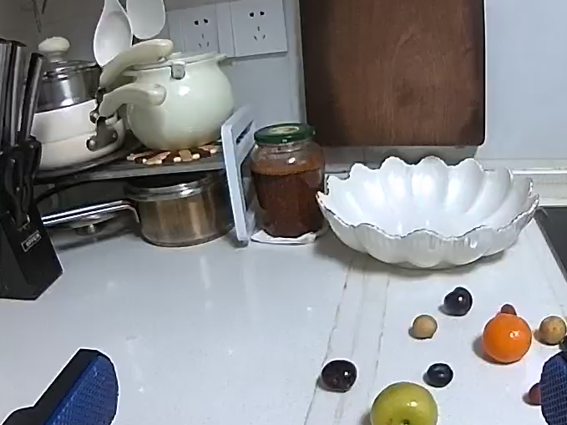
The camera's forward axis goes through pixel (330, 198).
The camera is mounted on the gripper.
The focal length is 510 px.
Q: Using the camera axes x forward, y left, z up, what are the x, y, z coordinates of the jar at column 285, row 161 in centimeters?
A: (66.8, 5.6, 5.8)
